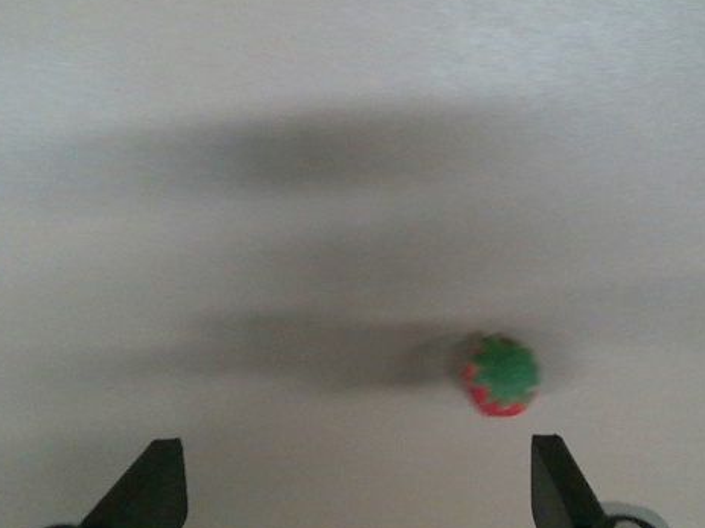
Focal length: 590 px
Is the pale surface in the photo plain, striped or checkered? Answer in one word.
Plain
What's the actual width across the strawberry at (503, 375)? Roughly is fine. Write numbers in words.
three centimetres
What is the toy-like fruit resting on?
It is resting on a plain, pale grey surface.
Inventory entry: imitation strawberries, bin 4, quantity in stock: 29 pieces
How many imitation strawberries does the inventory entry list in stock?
29 pieces
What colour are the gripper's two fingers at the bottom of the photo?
The gripper's fingers are black.
